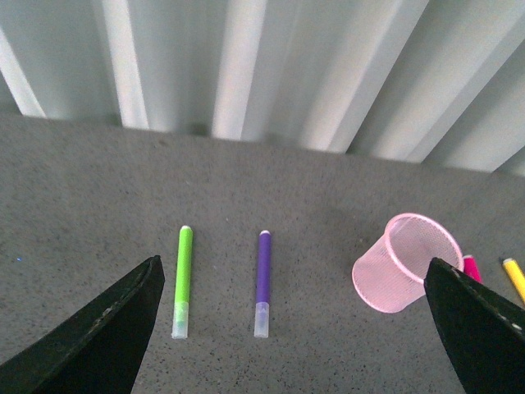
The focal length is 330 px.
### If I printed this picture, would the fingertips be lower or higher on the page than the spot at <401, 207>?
The fingertips are lower in the picture.

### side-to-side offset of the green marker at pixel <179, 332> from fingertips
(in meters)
Something like 0.094 m left.

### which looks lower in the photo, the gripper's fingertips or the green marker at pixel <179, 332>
In the photo, the green marker at pixel <179, 332> appears lower than the gripper's fingertips.

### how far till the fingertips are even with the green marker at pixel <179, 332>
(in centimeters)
Something like 14.5 cm.

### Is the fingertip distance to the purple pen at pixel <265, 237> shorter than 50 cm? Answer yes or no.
Yes.

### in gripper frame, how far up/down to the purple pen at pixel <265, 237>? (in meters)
It's 0.183 m down.

